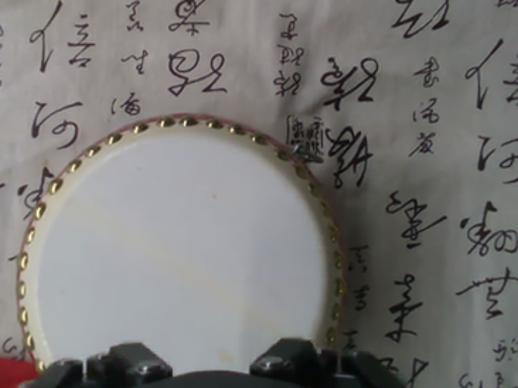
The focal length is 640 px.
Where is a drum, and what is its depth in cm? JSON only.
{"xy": [181, 258], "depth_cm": 30.3}
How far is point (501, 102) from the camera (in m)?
0.425
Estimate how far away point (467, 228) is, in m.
0.417
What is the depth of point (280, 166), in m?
0.313
